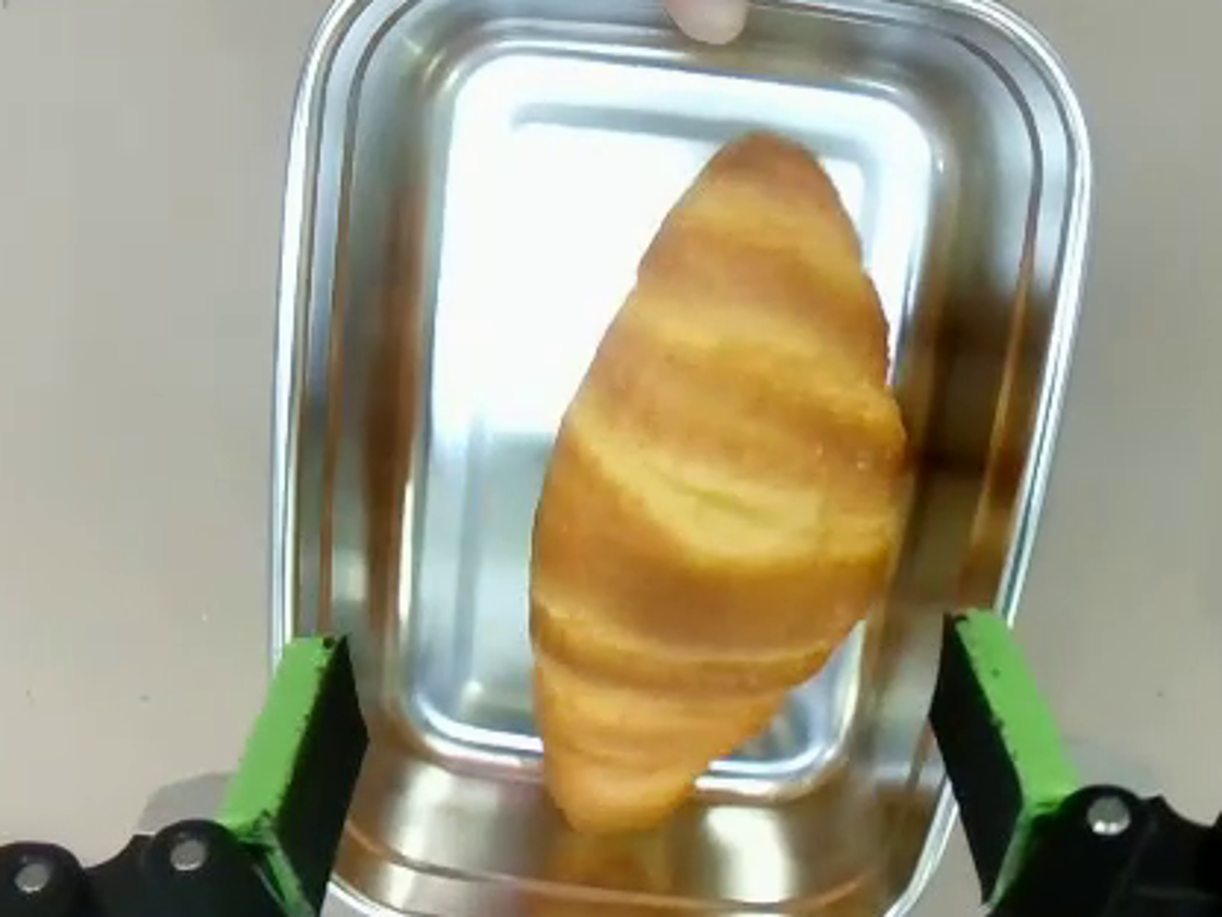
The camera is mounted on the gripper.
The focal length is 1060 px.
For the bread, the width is 6.5 cm.
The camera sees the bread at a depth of 17.6 cm.
